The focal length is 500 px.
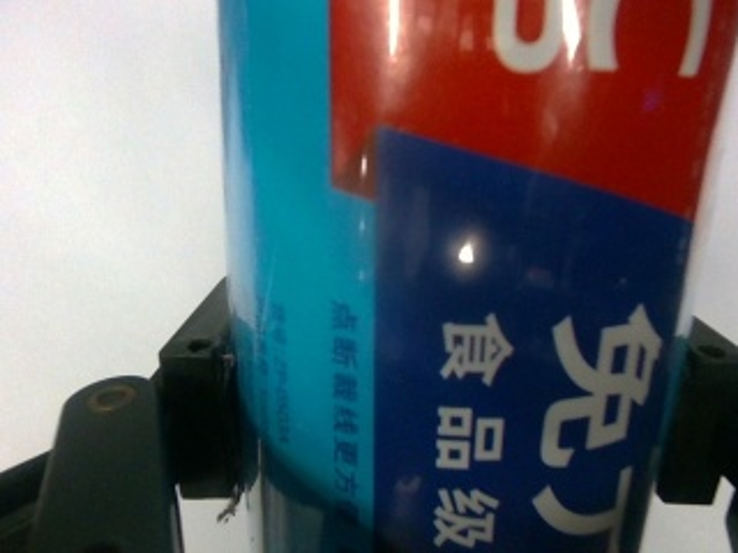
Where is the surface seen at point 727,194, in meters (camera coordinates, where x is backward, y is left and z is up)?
(-0.215, -0.157, 0.036)

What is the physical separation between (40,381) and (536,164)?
9.29 inches

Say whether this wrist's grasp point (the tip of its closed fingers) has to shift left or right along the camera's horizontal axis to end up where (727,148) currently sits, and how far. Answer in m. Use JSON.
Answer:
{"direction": "right", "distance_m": 0.147}

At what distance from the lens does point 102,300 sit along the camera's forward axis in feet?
0.710

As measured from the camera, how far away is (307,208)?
54 millimetres

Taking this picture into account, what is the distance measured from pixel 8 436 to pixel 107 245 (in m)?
0.092

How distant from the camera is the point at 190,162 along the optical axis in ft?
0.714

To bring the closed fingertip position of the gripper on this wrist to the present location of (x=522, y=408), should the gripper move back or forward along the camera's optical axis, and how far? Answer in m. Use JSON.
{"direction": "back", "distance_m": 0.056}

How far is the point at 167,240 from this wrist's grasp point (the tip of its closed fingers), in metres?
0.145

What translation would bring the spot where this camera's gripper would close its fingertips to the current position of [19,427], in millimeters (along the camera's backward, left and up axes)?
(-103, 160, -58)

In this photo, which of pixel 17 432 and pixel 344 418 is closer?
pixel 344 418

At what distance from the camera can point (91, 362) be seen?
216 mm

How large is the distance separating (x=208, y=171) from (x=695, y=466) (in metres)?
0.199

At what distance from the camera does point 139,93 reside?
21.9 cm

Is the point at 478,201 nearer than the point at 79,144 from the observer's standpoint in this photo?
Yes

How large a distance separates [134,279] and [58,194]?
0.164ft

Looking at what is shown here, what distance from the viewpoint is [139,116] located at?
8.60 inches

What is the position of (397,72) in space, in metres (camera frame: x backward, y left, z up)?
(-0.048, -0.003, 0.020)

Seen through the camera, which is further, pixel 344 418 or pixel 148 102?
pixel 148 102

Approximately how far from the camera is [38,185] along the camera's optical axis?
0.715 feet

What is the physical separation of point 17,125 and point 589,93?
0.249 m

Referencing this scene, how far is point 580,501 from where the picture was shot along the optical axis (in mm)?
60

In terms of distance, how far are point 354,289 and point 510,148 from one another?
0.070ft

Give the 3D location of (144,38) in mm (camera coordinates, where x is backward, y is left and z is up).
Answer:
(-219, 98, 104)

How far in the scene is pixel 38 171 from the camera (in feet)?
0.716
